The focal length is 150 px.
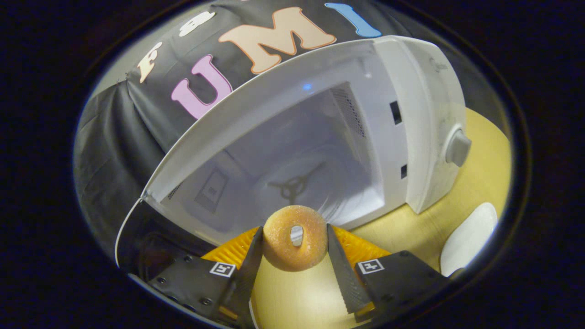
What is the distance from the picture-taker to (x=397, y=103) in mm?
87

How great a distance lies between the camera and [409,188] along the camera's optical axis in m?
0.149

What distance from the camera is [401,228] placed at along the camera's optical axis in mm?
160

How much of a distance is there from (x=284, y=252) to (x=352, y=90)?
0.155m

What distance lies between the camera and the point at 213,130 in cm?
9.3

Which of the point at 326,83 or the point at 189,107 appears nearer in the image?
the point at 326,83

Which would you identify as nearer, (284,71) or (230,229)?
(284,71)

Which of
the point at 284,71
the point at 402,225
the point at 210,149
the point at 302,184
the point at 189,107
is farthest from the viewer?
the point at 189,107

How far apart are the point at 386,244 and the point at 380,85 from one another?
0.227m

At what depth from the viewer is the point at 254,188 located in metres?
0.350

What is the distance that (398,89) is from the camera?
77 mm

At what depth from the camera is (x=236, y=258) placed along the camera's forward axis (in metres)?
0.075

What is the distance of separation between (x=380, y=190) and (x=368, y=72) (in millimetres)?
155

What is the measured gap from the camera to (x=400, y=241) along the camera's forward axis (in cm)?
14.6

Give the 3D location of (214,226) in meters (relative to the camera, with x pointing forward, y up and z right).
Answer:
(0.205, -0.114, -0.134)

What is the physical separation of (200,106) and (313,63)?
61.5 centimetres

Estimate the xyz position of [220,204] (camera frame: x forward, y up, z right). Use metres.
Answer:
(0.263, -0.085, -0.147)
